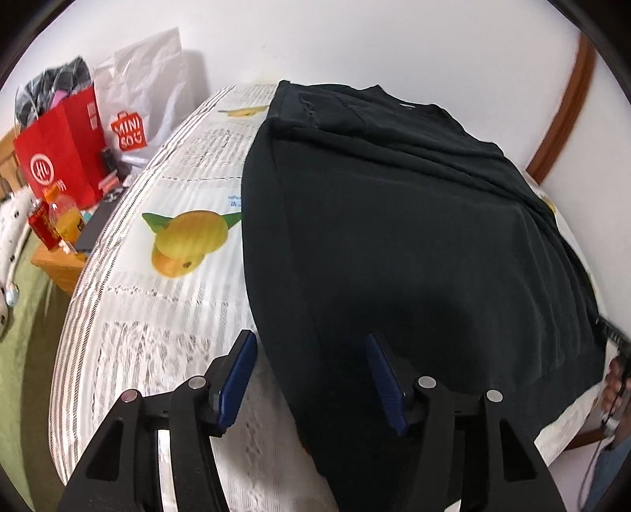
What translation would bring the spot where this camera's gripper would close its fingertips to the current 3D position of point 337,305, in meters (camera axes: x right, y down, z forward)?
(0.015, -0.015, 0.007)

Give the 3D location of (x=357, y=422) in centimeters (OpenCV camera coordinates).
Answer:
(2.2, 7.4, 10.1)

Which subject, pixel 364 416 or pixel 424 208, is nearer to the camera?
pixel 364 416

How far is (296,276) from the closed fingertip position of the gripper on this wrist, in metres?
0.035

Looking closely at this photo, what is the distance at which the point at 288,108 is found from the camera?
266 mm

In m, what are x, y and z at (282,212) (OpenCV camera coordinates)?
(-0.021, -0.042, 0.167)

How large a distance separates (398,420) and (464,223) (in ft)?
0.685

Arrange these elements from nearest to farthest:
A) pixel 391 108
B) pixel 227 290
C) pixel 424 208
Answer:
pixel 227 290 → pixel 424 208 → pixel 391 108

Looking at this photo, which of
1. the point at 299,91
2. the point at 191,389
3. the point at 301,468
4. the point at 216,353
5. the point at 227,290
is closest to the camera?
the point at 191,389

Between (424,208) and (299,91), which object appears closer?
(424,208)

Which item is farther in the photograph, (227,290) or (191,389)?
(227,290)

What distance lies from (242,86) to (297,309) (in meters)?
0.491

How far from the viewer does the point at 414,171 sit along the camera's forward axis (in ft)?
0.805

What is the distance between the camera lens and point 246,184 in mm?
174

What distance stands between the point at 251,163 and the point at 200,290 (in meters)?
0.118

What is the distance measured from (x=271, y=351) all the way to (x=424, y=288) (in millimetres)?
107

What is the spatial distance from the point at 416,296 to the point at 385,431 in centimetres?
8.7

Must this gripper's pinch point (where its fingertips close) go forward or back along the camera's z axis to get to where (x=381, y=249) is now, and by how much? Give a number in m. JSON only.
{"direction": "forward", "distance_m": 0.034}

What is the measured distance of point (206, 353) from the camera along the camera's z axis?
114 mm

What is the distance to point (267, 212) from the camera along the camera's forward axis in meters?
0.163

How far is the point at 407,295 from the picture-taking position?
148mm

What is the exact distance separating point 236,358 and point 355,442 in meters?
0.071

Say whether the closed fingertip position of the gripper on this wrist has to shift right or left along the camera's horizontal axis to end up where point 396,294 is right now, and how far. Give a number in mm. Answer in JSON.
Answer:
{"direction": "right", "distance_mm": 54}

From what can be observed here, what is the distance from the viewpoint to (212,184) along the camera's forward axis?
0.627 ft

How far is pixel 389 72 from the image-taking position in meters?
0.389

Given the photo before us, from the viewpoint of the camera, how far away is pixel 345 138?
0.754ft

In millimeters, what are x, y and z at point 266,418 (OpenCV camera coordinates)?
(-22, 71, 101)
